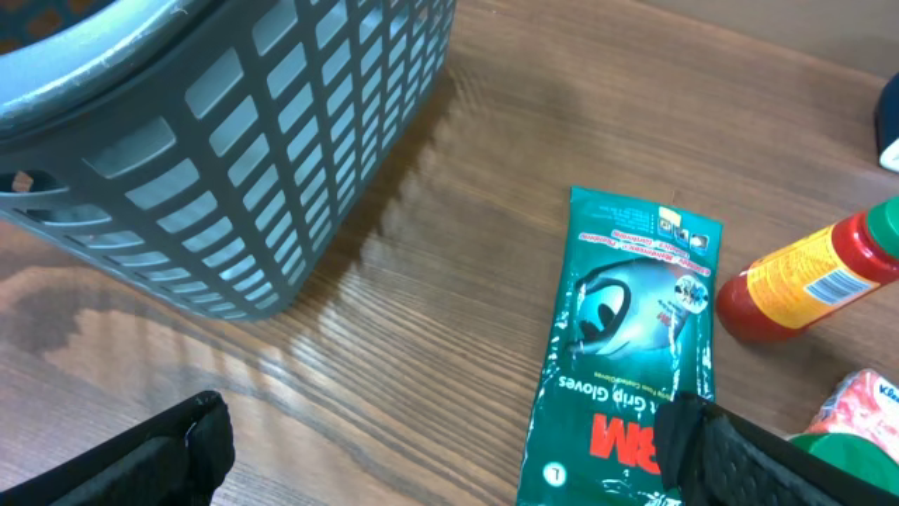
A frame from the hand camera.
(1) Which way should the end effector shift to line up with the teal packet located at (628,350), left or right?
Solution: Right
(2) what's the forward distance to the grey plastic basket located at (198,163) from the fingertips along the gripper's axis
I need it in meters.
Solution: 0.099 m
(3) What's the remaining forward stroke to the green cap located at (844,450), in meters?
Solution: 0.118 m
(4) Distance of the teal packet located at (628,350) from the lens, in meters?
Solution: 0.355 m
(5) Does the grey plastic basket located at (198,163) lie on the left-hand or right-hand side of the gripper?
Solution: Left
(6) what sideways move puts the gripper in line with the green cap located at (844,450), in meters?
Solution: Right: 0.234 m
